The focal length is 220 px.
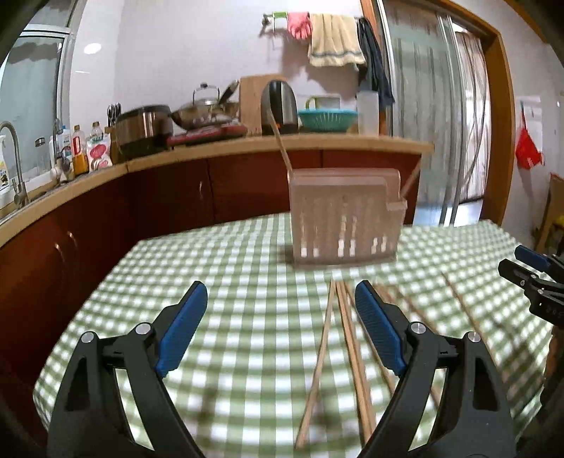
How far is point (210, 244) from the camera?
1.405 feet

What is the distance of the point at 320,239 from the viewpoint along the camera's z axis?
314mm

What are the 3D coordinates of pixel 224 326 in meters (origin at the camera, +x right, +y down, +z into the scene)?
(-0.071, 0.122, 0.244)

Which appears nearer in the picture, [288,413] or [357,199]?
[288,413]

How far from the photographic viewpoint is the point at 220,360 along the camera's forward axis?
0.645 ft

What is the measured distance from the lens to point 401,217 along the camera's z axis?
29.9 cm

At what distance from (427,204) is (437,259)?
142.3 cm

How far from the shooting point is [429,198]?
55.53 inches

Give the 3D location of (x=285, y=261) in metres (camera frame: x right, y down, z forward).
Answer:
(0.007, 0.058, 0.365)

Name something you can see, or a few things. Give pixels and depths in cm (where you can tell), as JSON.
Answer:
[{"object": "kitchen counter", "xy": [247, 144], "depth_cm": 61.5}, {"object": "pale pink slotted utensil holder", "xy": [344, 215], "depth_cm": 29.4}, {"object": "teal basket", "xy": [328, 118], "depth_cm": 82.7}, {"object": "sink tap", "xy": [21, 197]}, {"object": "kettle", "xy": [280, 106], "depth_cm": 70.0}, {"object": "green checked tablecloth", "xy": [229, 268], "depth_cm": 35.6}]

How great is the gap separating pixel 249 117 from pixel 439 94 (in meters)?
1.457

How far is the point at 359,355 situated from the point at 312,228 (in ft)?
0.597

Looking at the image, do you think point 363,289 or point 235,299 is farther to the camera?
point 235,299

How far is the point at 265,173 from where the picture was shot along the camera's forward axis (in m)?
0.664

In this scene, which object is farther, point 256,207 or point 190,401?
point 256,207

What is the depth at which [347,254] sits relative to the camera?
32.4 centimetres

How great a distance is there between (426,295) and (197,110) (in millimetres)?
911

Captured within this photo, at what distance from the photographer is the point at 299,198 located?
0.947 feet
